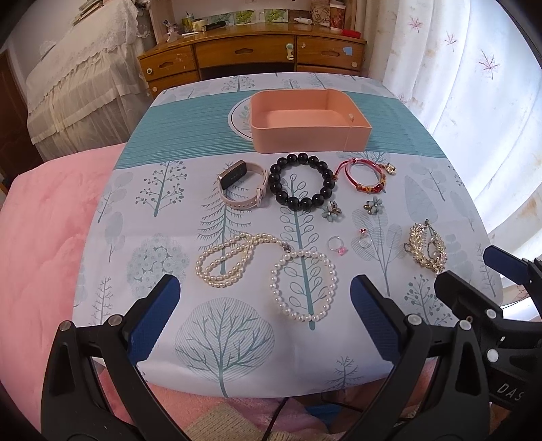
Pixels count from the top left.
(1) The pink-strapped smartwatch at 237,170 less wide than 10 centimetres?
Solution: yep
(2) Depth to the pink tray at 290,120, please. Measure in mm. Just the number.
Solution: 350
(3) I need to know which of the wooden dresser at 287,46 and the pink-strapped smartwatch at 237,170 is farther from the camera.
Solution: wooden dresser
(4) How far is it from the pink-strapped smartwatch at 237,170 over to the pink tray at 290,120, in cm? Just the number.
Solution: 16.3
